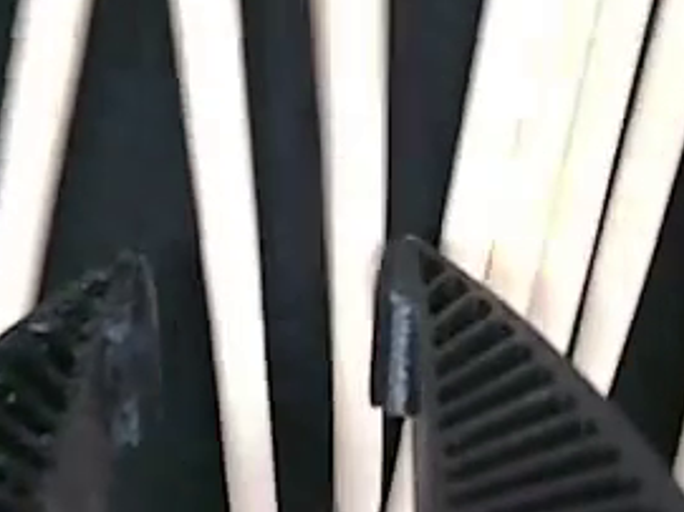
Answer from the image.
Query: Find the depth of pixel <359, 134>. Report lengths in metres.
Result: 0.12
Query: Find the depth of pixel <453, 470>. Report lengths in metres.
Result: 0.10
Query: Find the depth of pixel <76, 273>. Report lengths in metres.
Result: 0.13
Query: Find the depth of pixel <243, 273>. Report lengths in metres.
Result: 0.13
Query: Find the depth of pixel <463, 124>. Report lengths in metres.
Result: 0.13
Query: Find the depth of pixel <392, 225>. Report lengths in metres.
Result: 0.13
